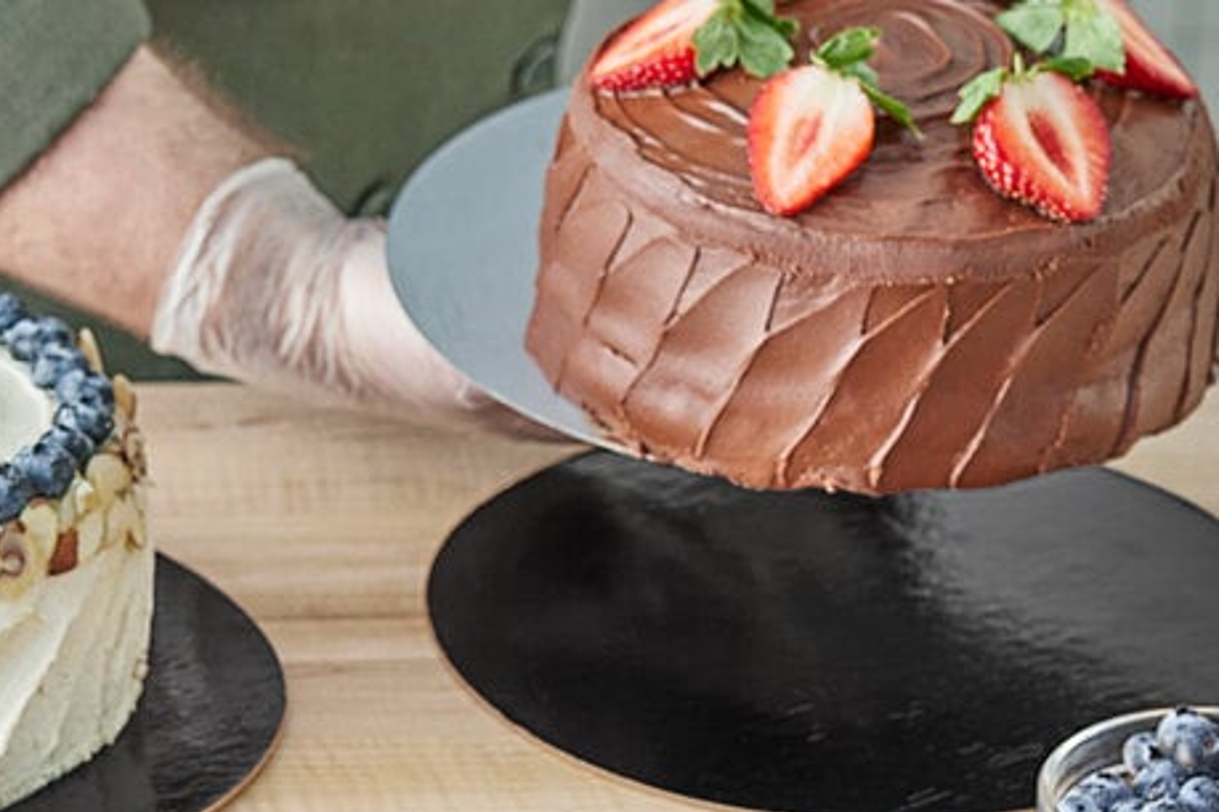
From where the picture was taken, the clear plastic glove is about 4 ft away.
